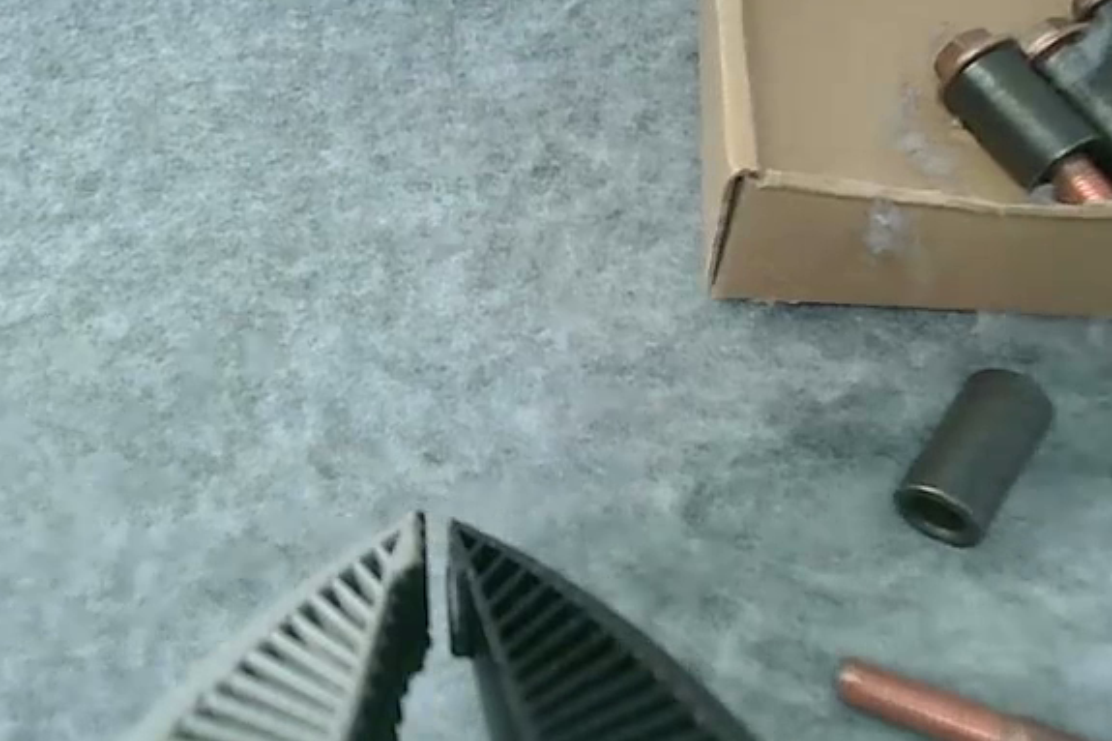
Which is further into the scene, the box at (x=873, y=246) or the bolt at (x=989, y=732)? the box
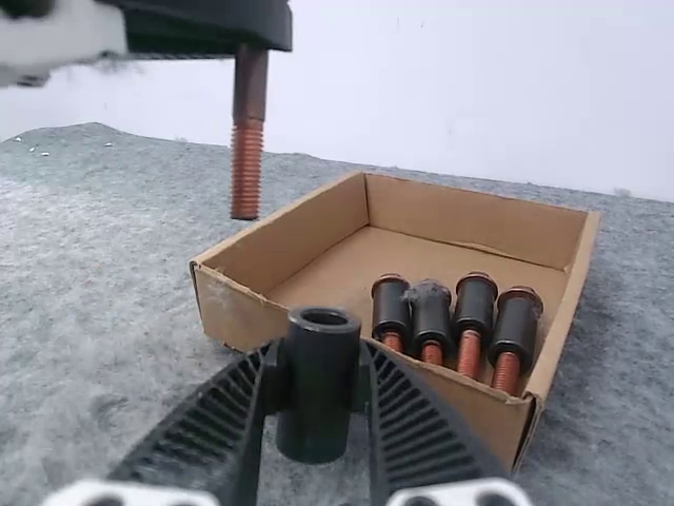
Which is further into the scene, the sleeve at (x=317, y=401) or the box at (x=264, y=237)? the box
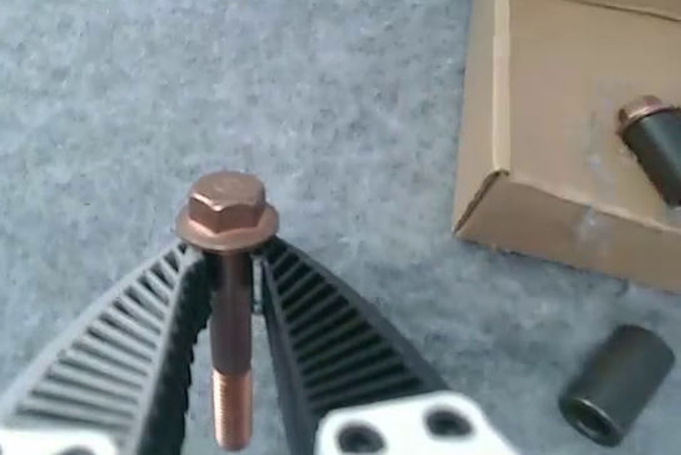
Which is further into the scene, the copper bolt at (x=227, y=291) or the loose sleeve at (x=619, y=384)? the loose sleeve
